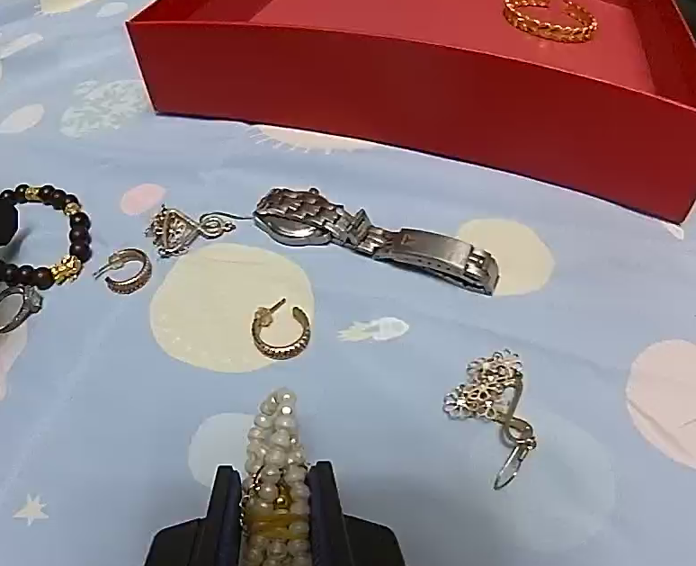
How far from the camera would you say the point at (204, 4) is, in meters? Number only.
0.255
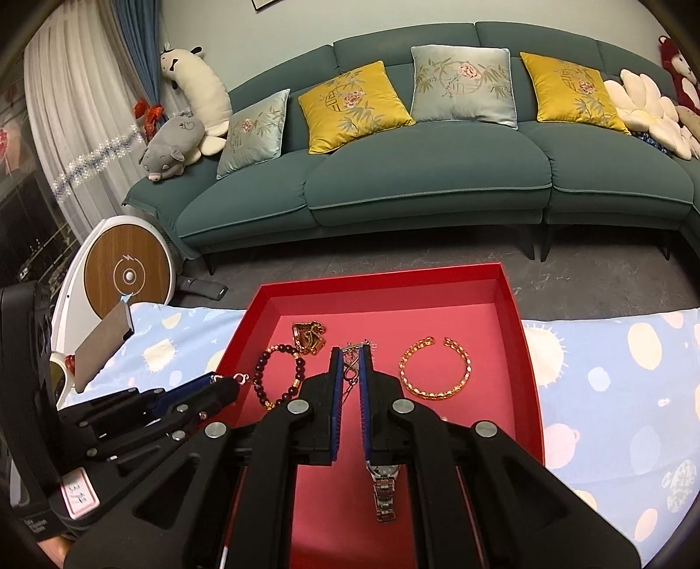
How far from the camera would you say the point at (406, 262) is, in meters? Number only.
0.924
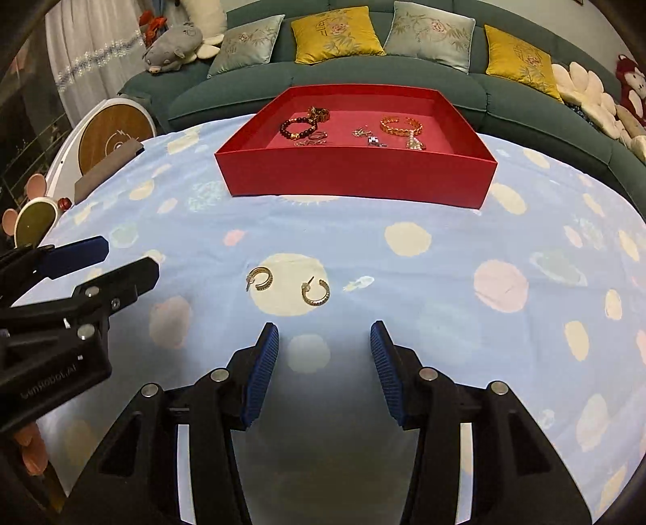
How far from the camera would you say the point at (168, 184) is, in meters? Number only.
0.274
